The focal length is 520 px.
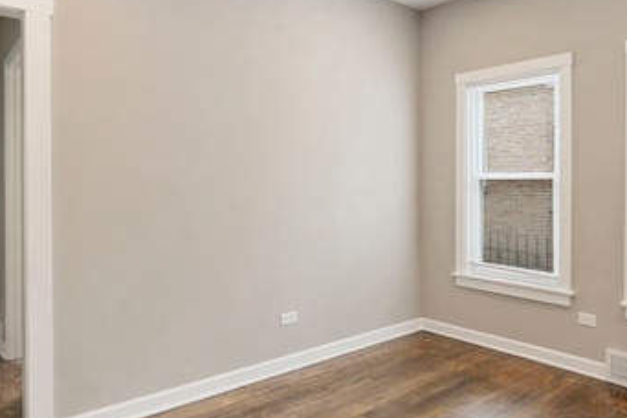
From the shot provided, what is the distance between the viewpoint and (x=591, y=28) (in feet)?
10.7

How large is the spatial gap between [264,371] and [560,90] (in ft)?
9.59

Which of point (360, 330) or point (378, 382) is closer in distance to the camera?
point (378, 382)

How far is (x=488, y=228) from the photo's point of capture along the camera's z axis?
14.0 feet

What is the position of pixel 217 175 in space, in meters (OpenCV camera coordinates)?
(-0.59, -0.23, 3.59)

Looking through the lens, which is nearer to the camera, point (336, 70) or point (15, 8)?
point (15, 8)

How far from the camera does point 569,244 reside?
11.3 feet

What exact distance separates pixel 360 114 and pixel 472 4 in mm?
1340

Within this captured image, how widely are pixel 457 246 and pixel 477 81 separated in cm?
143

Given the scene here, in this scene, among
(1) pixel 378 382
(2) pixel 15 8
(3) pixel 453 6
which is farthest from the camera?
(3) pixel 453 6

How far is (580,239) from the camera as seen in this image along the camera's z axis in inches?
134

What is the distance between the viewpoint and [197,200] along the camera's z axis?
3.52 metres

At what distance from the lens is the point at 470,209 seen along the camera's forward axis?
432cm

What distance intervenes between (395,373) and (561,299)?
4.35 ft

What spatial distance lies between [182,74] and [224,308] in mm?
1532

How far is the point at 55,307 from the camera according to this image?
310cm

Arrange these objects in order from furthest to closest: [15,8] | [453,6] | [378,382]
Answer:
[453,6]
[378,382]
[15,8]

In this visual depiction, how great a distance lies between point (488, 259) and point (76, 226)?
118 inches

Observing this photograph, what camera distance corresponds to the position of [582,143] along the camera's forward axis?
3.35 meters

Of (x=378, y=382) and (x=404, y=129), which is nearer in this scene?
(x=378, y=382)

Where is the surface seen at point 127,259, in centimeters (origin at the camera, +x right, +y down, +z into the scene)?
(-103, 28, 329)

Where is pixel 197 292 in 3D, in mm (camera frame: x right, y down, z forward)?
(-699, 524, 3542)

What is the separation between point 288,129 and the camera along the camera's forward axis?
12.8ft
